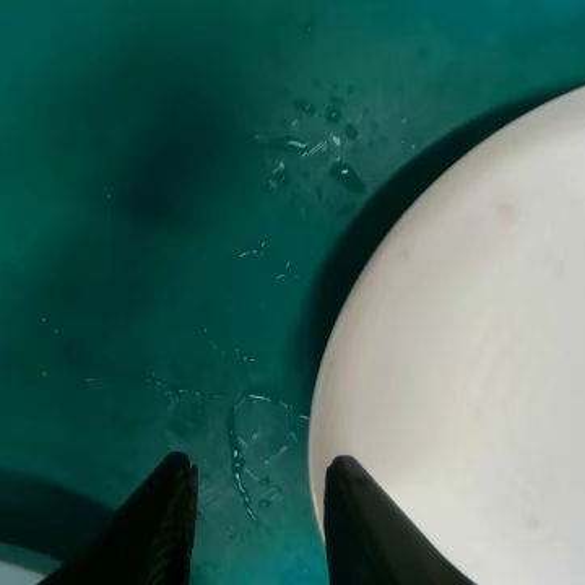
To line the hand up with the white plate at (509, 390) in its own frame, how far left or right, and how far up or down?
75 millimeters right / 23 millimeters down
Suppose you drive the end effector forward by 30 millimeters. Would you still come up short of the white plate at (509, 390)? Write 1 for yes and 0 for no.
1
